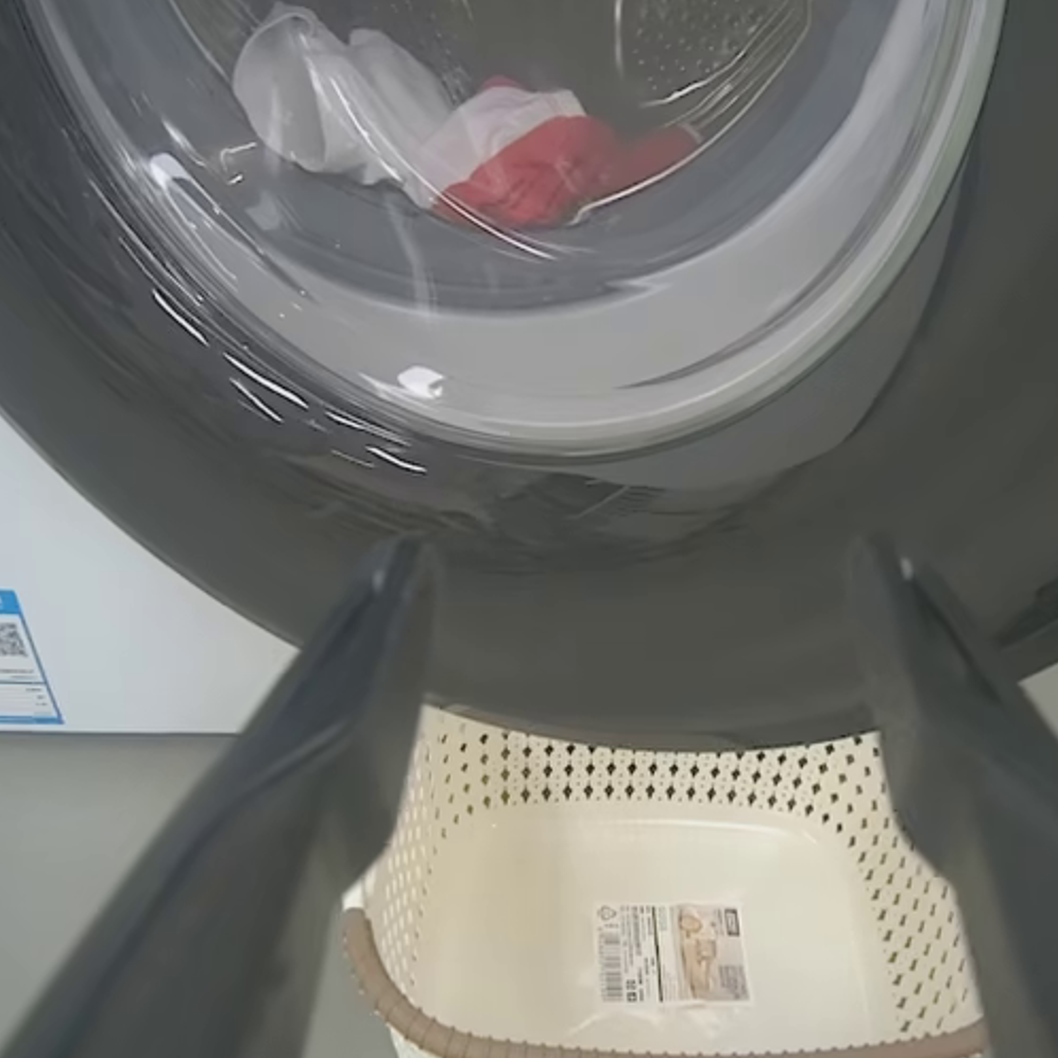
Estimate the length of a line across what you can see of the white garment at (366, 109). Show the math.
Real size ≈ 12.3 cm
Edges: (233, 67), (497, 150)
Size in the image = √((497 − 233)² + (150 − 67)²) = 277 px
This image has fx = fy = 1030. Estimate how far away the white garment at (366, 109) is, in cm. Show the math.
Distance from the camera = focal length × real size ÷ size in the image = 1030 × 12.3 ÷ 277 = 45.7 cm
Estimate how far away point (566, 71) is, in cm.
48.6
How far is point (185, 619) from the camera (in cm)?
53.9
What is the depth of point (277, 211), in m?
0.432
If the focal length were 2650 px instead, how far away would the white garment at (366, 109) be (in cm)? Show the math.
Distance from the camera = focal length × real size ÷ size in the image = 2650 × 12.3 ÷ 277 = 117.7 cm
